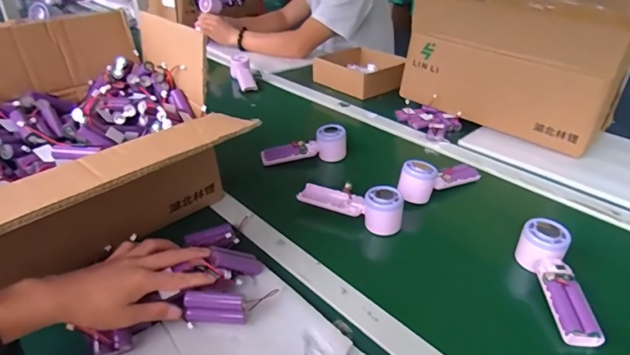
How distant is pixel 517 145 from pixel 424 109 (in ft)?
0.721

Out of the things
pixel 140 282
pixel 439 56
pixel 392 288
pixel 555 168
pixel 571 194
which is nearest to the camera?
pixel 140 282

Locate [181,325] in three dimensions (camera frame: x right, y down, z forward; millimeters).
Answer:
(-147, 163, 454)

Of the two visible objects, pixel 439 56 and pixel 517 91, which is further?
pixel 439 56

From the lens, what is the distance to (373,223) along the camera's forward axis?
61.3 cm

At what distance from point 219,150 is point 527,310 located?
2.912ft

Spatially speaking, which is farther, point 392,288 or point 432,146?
point 432,146

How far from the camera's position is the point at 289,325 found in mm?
460

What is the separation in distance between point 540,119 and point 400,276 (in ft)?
1.446

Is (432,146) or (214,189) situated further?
(432,146)

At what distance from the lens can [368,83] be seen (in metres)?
1.049

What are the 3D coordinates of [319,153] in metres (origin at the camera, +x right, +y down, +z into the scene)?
(0.009, -0.046, 0.789)

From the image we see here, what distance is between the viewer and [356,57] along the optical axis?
1.240 meters

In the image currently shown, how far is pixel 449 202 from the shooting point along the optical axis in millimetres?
751

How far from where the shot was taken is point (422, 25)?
895 millimetres

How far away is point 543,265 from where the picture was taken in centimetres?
52.6

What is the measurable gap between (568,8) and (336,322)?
661 mm

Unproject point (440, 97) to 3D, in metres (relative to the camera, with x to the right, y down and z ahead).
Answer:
(0.280, -0.178, 0.922)

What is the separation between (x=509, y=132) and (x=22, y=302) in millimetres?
845

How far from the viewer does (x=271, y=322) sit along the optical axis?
0.465m

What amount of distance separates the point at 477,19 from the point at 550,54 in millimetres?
149

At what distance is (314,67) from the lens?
1.177 meters

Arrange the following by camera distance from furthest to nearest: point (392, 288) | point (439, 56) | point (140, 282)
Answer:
point (439, 56)
point (392, 288)
point (140, 282)
